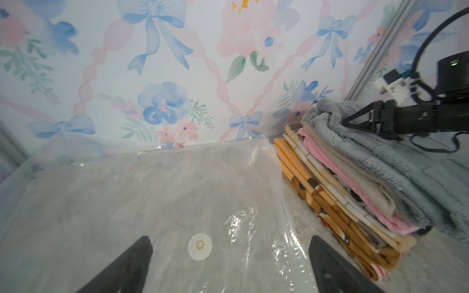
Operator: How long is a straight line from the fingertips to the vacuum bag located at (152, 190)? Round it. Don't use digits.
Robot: forty-three centimetres
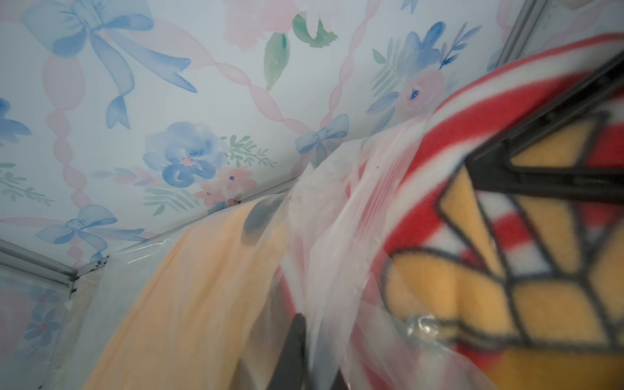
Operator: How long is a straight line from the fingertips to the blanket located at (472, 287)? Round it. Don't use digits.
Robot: ten centimetres
